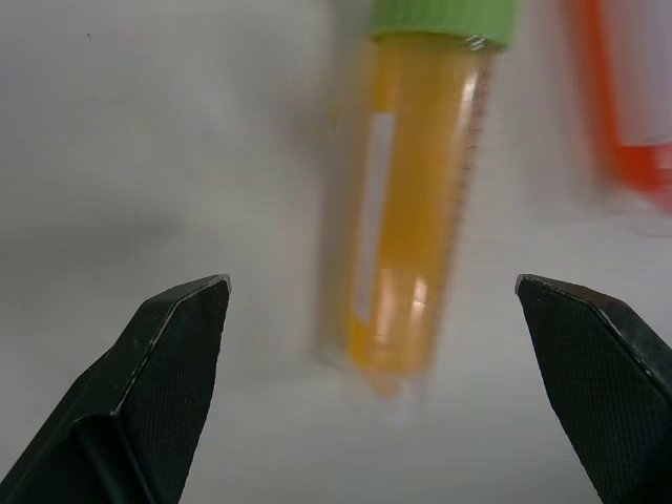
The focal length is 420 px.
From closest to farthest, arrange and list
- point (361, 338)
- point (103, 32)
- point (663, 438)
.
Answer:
point (663, 438), point (103, 32), point (361, 338)

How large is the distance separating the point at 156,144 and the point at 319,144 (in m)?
0.04

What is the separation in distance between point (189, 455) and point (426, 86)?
0.315 feet

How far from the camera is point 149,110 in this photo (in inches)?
4.25

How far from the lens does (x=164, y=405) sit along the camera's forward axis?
0.07m

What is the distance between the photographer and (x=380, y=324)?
124 mm

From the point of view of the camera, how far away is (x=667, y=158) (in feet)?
0.38

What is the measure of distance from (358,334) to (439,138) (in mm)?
61

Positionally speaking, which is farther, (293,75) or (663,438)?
(293,75)

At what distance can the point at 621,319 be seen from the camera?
6.9 cm

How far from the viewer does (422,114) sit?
103mm

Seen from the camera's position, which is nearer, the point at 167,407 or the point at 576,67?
the point at 167,407

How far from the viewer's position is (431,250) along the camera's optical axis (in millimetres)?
119

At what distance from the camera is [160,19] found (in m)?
0.10

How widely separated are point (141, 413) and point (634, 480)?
0.08 meters

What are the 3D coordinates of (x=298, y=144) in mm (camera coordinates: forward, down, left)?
(118, -31, 11)

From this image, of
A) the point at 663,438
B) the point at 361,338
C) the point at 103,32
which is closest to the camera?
the point at 663,438

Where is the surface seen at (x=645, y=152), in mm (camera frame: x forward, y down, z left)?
(117, -29, -89)

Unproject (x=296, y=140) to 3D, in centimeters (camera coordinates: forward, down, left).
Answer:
(11.8, -3.2, 1.1)

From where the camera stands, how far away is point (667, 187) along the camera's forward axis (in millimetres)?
117

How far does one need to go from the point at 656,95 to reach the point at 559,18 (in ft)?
0.11

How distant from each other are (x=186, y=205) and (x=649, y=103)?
12.9 centimetres

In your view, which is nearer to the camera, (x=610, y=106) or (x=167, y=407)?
(x=167, y=407)
